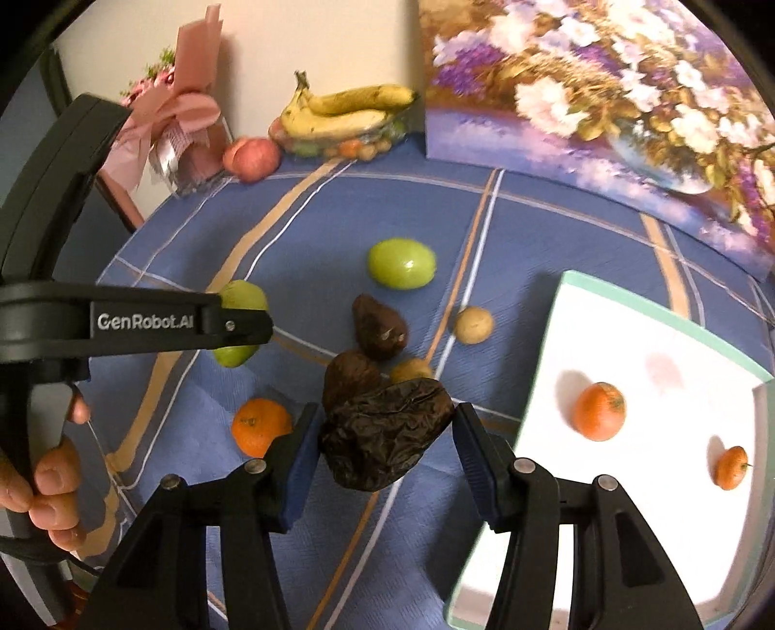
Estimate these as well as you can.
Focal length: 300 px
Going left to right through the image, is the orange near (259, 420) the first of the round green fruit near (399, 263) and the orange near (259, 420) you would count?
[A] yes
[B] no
A
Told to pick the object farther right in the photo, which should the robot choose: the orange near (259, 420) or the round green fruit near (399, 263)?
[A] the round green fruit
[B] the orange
A
